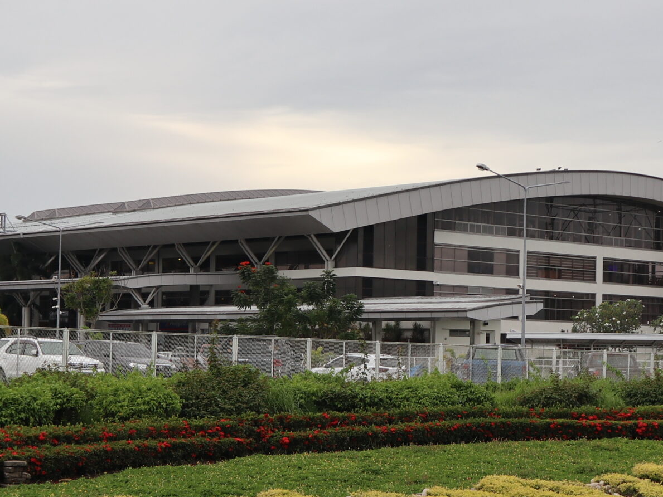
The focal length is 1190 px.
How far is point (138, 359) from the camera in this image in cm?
3496

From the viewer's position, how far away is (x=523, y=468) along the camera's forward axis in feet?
56.1

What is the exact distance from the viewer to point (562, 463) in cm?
1795

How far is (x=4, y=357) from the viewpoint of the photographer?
34.8 m

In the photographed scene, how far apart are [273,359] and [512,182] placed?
42.0m

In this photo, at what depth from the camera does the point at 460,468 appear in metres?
16.9

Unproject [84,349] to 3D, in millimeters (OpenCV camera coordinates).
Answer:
(-6946, 2860, 33794)

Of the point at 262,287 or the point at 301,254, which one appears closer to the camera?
the point at 262,287

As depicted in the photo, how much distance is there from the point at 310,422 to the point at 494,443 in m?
3.47

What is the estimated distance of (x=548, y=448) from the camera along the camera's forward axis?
20583mm

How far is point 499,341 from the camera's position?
68883 mm

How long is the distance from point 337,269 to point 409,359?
35.4 m

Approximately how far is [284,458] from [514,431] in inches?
263

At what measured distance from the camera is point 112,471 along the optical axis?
52.3 ft

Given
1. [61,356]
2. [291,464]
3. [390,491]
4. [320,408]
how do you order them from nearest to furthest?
[390,491], [291,464], [320,408], [61,356]

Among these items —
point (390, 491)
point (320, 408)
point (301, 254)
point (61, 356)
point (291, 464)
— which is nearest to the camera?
point (390, 491)

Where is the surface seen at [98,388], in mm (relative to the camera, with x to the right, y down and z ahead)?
(-4158, 2516, 21430)

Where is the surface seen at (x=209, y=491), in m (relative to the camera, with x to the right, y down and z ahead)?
(-1.41, 2.84, 13.79)

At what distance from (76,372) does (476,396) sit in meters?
9.83

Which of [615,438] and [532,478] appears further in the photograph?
[615,438]

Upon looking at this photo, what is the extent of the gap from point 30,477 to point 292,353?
22.0 metres

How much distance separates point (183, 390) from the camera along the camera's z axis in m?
21.6

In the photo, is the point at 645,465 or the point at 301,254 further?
the point at 301,254
